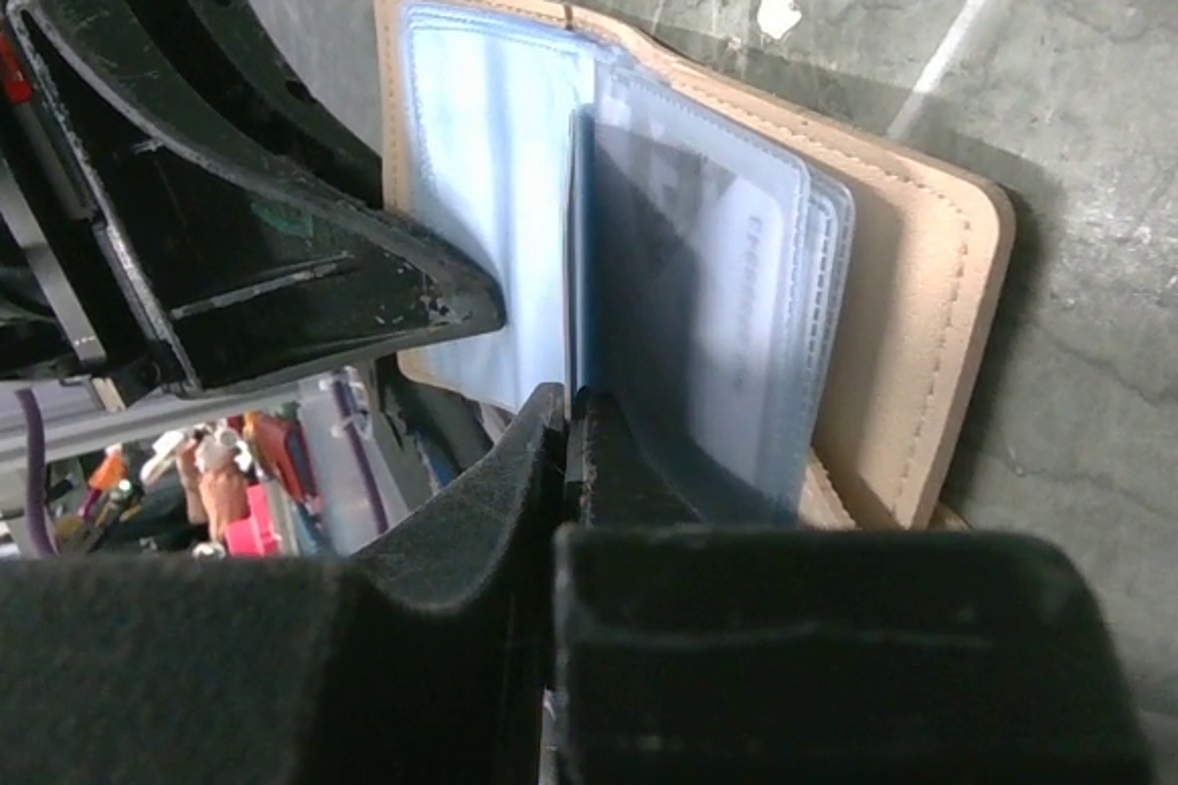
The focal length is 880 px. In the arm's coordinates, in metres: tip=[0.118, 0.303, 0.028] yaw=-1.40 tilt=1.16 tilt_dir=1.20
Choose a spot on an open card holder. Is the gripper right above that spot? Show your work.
Open card holder: at (917, 294)
Where the gripper would land: (684, 384)
Gap right in the picture ≈ 0.054 m
Gap up in the picture ≈ 0.036 m
Picture right, in the arm's axes = (cos(yaw), sin(yaw)) = (cos(-1.40), sin(-1.40)) = (0.170, -0.985)
Picture up, in the arm's axes = (-sin(yaw), cos(yaw)) = (0.985, 0.170)
Move = gap right × picture right + gap up × picture up = 0.054 × (0.170, -0.985) + 0.036 × (0.985, 0.170) = (0.045, -0.047) m
Target = tip + move = (0.118, 0.303) + (0.045, -0.047) = (0.163, 0.256) m
Distance to move = √(0.045² + (-0.047)²) = 0.065 m
Lined up (within 0.02 m)? 0.065 ≥ 0.02, so no
